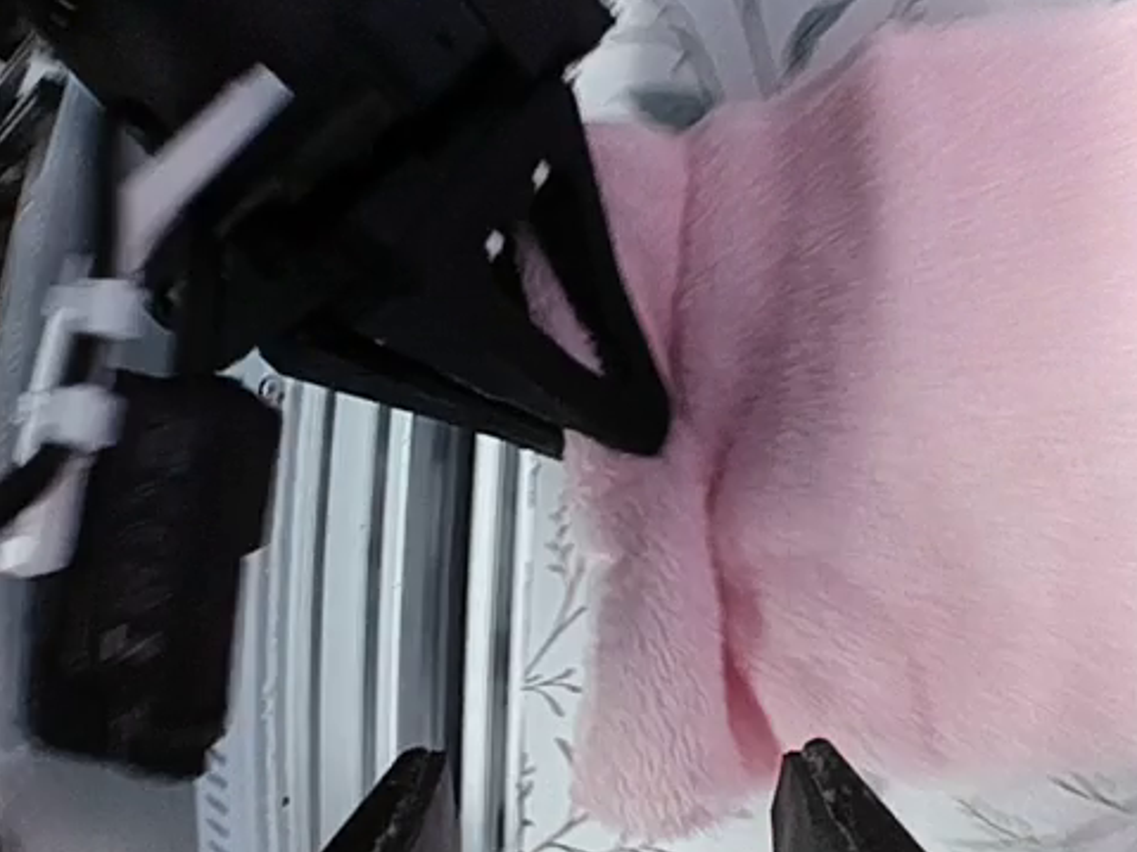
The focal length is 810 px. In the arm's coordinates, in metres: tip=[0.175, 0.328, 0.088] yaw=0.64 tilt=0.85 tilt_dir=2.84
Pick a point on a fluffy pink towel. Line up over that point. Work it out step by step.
Fluffy pink towel: pixel (998, 501)
Going straight down, the gripper lands at: (821, 678)
Offset right in the picture ≈ 0.038 m
Offset up in the picture ≈ 0.034 m
Picture right, in the arm's axes = (cos(yaw), sin(yaw)) = (cos(0.64), sin(0.64)) = (0.802, 0.597)
Picture up, in the arm's axes = (-sin(yaw), cos(yaw)) = (-0.597, 0.802)
Move = offset right × picture right + offset up × picture up = 0.038 × (0.802, 0.597) + 0.034 × (-0.597, 0.802) = (0.010, 0.050) m
New position = tip + move = (0.175, 0.328) + (0.010, 0.050) = (0.185, 0.378) m
Distance to move = √(0.010² + 0.050²) = 0.051 m
Lined up before the move (within 0.02 m)? 0.051 ≥ 0.02, so no
